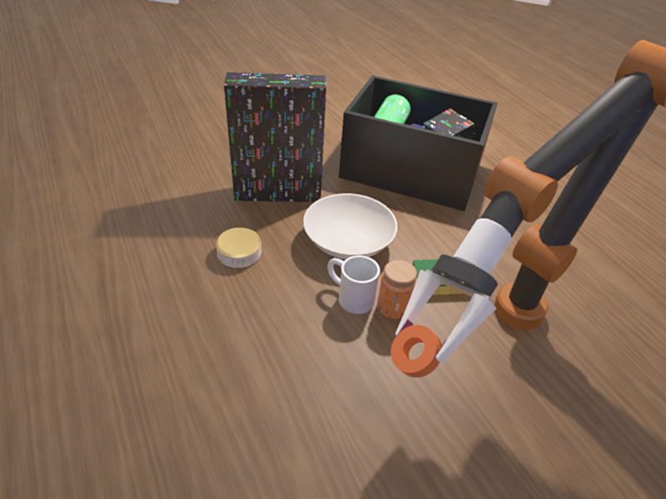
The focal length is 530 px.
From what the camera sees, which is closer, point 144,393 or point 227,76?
point 144,393

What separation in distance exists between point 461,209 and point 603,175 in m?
0.41

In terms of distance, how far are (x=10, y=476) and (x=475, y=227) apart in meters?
0.71

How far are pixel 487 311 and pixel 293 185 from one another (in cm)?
57.7

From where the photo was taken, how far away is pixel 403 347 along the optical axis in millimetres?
721

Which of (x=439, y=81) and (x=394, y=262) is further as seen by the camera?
(x=439, y=81)

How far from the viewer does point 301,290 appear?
0.98m

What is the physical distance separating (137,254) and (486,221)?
0.66m

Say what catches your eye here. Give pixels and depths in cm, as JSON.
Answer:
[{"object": "box", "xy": [275, 135], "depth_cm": 105.6}, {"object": "mug", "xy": [354, 290], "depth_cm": 90.8}, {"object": "jar", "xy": [396, 289], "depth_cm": 88.9}]

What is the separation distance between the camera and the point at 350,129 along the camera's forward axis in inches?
45.36

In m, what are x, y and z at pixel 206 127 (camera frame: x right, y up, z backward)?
(-0.327, 0.316, -1.379)

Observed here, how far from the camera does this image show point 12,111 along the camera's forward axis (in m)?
1.38

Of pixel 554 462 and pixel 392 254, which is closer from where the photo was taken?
pixel 554 462

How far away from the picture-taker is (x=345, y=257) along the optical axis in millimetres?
998

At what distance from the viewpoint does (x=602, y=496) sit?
73.2 cm

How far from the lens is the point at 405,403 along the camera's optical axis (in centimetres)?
82.0

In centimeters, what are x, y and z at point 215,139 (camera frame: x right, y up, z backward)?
(-29.7, 27.8, -134.0)

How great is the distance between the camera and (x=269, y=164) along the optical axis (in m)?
1.10
